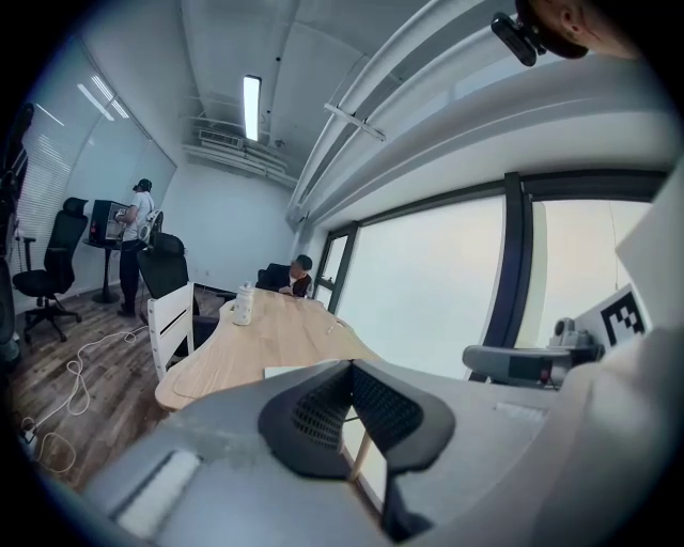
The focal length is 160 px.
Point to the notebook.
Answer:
[275,373]

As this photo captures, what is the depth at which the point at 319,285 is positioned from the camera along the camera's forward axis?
270.2 centimetres

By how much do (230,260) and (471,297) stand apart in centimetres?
379.9

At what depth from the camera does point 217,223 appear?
271.7 cm

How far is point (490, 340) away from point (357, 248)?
1.60 metres

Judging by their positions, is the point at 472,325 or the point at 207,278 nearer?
the point at 472,325

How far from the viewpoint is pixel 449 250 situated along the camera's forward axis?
88.9 cm

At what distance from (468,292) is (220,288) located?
393.5cm

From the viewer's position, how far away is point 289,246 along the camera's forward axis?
3.46 metres

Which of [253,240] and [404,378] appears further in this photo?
[253,240]

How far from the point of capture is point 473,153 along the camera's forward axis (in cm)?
51.5

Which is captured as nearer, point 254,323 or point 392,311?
point 254,323

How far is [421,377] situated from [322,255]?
271.4 centimetres

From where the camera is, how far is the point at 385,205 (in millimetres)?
1340

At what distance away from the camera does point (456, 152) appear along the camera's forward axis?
556 mm

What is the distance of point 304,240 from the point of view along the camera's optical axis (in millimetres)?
2979

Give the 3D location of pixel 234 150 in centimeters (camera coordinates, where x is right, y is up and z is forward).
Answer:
(-210.1, 238.7, 222.3)

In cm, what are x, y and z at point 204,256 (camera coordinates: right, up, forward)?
(-289.1, 39.1, 267.6)
